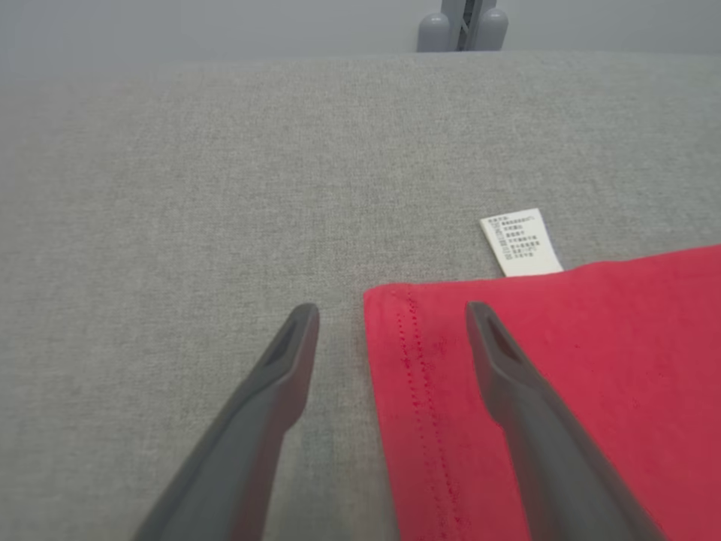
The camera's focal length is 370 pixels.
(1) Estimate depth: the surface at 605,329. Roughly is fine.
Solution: 12 centimetres
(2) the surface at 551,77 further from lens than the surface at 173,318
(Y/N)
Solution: Y
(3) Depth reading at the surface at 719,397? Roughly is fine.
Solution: 11 centimetres
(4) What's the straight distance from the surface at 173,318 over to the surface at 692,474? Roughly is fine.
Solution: 18 centimetres
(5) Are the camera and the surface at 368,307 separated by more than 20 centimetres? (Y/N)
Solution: N
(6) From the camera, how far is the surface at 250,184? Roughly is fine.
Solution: 17 centimetres
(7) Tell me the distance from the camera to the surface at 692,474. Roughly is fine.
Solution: 10 centimetres
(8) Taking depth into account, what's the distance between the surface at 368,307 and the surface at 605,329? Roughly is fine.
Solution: 8 centimetres
